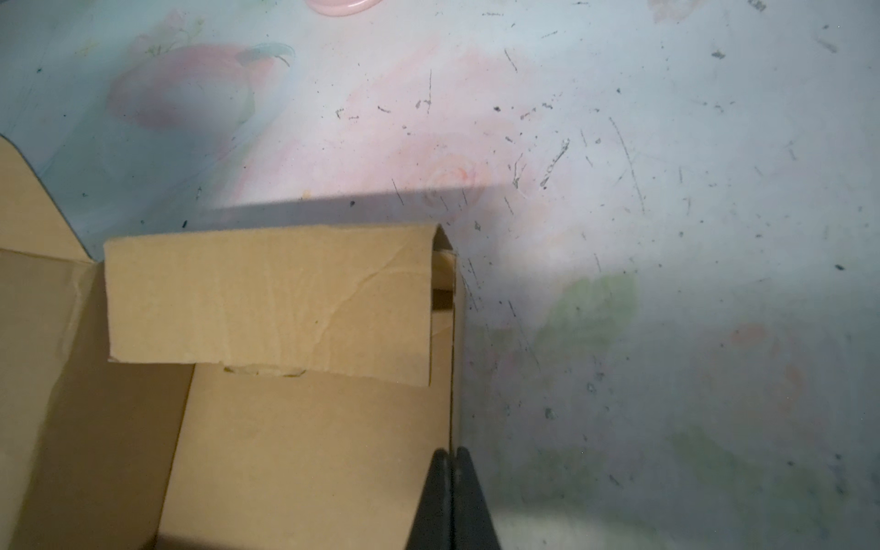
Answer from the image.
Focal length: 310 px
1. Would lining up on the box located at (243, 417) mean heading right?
no
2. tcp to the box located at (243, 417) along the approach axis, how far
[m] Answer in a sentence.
In the pointing direction, the distance still to close between the jaws and the box located at (243, 417) is 0.051 m.
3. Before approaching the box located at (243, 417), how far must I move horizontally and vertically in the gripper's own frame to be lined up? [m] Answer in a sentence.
The sideways and vertical offset from the gripper's axis to the box located at (243, 417) is 0.101 m left and 0.037 m down.
